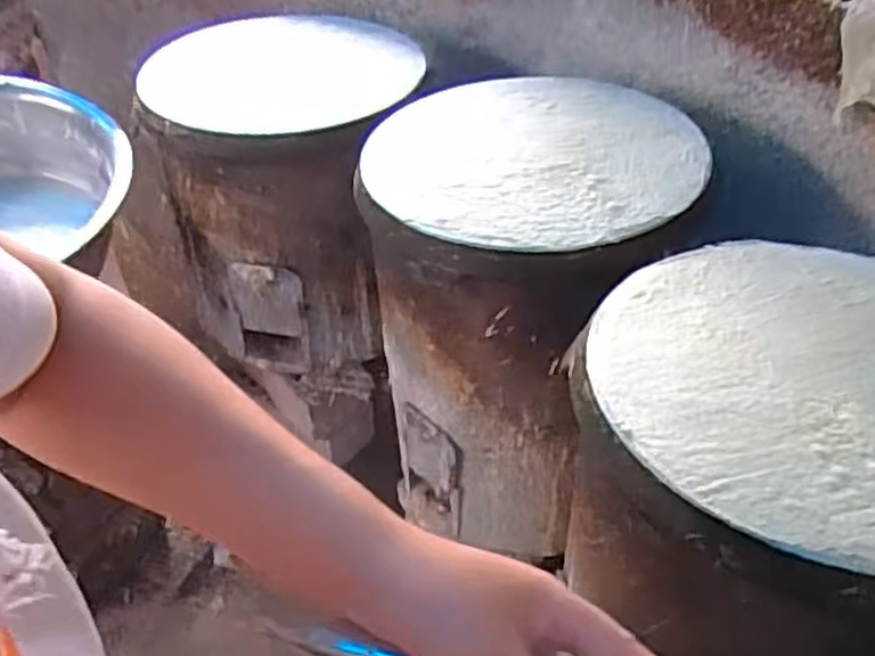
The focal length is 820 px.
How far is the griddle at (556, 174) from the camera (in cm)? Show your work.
Edges: (356, 165), (712, 163)
True span: about 39.1 cm
Span in the image = sqrt((712 - 356)^2 + (165 - 163)^2) = 356 px
Depth = focal length * true span / span in the image = 820 * 39.1 / 356 = 90.1 cm
